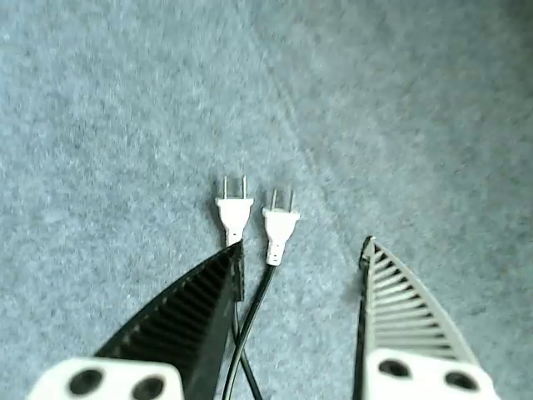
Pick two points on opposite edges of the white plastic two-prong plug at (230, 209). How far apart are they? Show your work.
Physical size ≈ 2.2 cm
Edge pixels: (219, 213), (251, 204)
Size in pixels = √((251 − 219)² + (213 − 204)²) = 33 px
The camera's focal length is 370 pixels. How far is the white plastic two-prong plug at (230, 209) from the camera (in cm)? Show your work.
Distance = focal length × physical size / size in pixels = 370 × 2.2 / 33 = 24.7 cm
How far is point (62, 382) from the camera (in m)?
0.070
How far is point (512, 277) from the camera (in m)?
0.283
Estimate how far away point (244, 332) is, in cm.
25.7
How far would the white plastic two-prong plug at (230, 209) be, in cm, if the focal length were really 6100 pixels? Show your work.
Distance = focal length × physical size / size in pixels = 6100 × 2.2 / 33 = 406.7 cm
